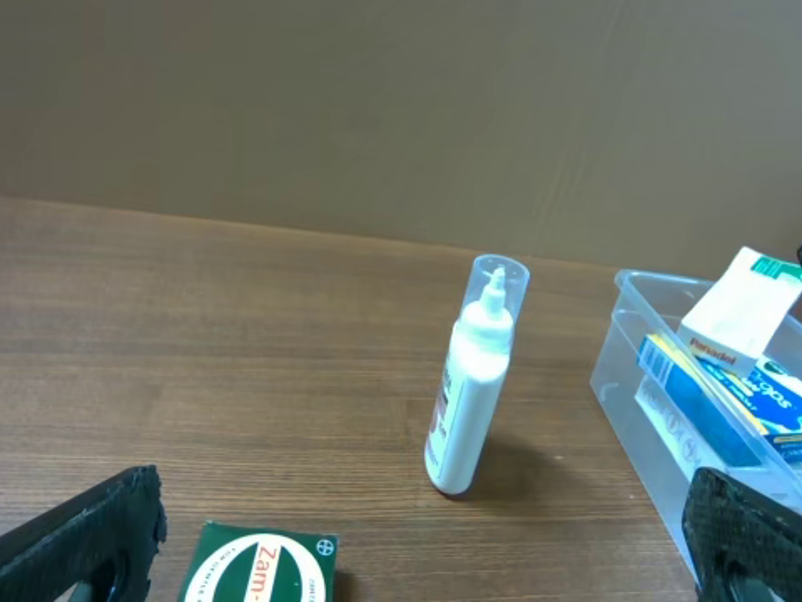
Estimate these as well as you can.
- fingertip-to-green pack lateral offset: left: 7.1 centimetres
- the white bottle left or right of hand: right
- the blue box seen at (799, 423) lateral side relative to the gripper: right
- measured depth of the green pack: 22.7 centimetres
- remaining end effector advance to the white bottle: 17.0 centimetres
